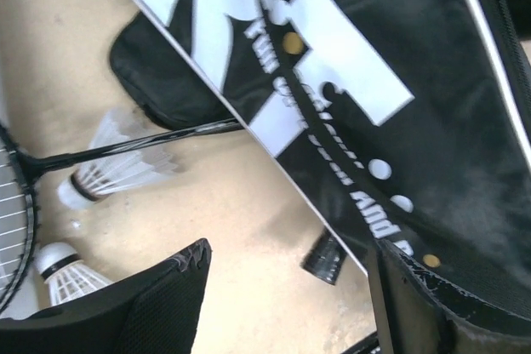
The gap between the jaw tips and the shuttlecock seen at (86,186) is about 19.6 centimetres.
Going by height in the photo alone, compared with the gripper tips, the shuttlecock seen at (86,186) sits higher.
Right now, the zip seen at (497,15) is 13.0 centimetres from the gripper tips.
